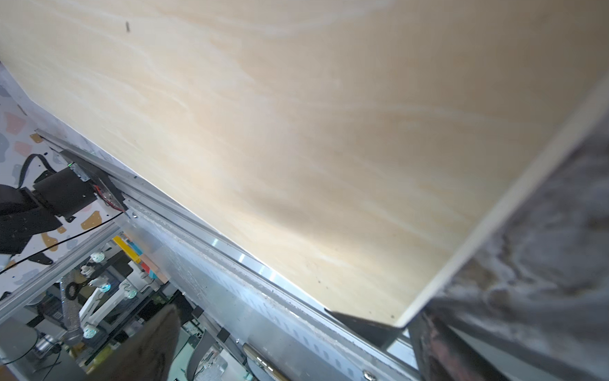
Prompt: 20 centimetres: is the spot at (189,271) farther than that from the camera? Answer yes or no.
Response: Yes.

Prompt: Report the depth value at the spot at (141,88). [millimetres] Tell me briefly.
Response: The camera is separated from the spot at (141,88) by 94 millimetres.

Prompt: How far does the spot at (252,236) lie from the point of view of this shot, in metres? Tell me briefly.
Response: Looking through the camera, the spot at (252,236) is about 0.133 metres away.

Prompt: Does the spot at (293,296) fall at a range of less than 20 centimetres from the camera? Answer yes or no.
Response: Yes.

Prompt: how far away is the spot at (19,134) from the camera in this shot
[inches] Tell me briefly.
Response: From the lens, the spot at (19,134) is about 19.3 inches away.

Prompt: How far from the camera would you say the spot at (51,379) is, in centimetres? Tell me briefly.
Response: Seen from the camera, the spot at (51,379) lies at a depth of 66.2 centimetres.

